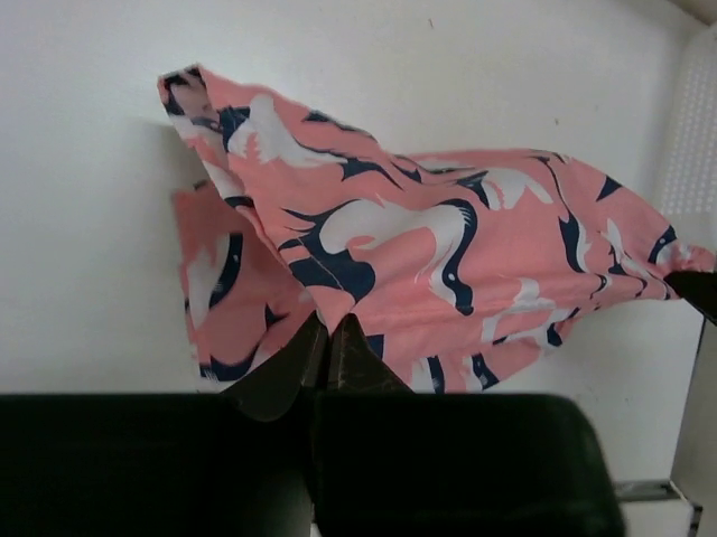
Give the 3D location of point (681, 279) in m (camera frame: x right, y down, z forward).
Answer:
(0.319, 0.006, 0.418)

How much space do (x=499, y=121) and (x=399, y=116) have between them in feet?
0.432

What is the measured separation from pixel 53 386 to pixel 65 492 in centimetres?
41.9

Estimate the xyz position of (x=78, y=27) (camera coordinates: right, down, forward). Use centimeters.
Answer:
(-21.7, -19.7, 34.9)

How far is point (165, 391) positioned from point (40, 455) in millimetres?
412

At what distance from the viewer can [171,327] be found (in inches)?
15.75

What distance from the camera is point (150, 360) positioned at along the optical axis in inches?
15.59

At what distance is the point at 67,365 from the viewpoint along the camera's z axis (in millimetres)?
371

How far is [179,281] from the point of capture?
15.68 inches

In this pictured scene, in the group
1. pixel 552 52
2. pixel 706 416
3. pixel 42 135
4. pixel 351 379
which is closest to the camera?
pixel 351 379

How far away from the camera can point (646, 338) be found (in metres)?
0.656

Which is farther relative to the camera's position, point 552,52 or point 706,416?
point 706,416

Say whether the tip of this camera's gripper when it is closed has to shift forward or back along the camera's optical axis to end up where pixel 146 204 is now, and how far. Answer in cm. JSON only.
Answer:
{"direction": "forward", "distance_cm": 23.2}

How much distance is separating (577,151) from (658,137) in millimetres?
158

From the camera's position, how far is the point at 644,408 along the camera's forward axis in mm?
674

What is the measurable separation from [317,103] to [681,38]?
55.3 cm

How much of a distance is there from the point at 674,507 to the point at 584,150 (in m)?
0.616

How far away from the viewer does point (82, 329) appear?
0.373m

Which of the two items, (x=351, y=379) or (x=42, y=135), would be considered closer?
(x=351, y=379)

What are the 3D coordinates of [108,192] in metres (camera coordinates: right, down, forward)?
(-0.205, -0.068, 0.369)

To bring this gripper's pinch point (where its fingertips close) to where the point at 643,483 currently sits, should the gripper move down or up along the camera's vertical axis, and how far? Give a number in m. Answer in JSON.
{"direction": "down", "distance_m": 0.321}

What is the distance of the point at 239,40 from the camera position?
1.296 feet

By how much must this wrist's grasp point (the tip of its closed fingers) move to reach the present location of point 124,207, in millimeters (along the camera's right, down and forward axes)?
(-188, -73, 226)

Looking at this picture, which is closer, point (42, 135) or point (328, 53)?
point (42, 135)

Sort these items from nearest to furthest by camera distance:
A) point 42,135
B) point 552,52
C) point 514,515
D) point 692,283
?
point 514,515, point 42,135, point 692,283, point 552,52

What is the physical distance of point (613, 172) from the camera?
59.0cm

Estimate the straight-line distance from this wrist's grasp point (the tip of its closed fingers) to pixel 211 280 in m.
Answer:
0.260
